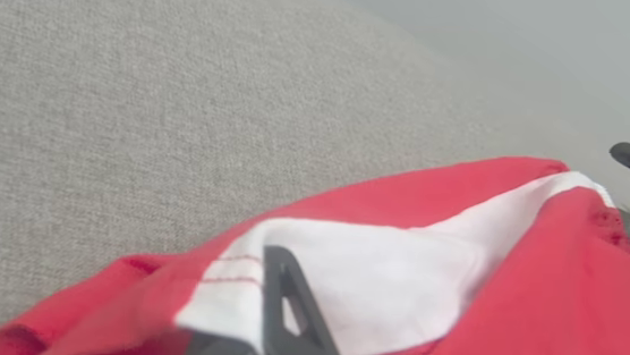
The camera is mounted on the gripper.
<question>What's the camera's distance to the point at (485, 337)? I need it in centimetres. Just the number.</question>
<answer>15.5</answer>
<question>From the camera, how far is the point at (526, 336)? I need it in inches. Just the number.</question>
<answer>6.6</answer>
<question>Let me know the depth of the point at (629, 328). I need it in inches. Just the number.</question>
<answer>8.0</answer>
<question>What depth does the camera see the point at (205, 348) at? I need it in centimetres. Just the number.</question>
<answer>7.8</answer>
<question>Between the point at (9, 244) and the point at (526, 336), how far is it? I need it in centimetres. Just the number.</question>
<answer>14.2</answer>
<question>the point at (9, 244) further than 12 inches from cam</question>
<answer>No</answer>
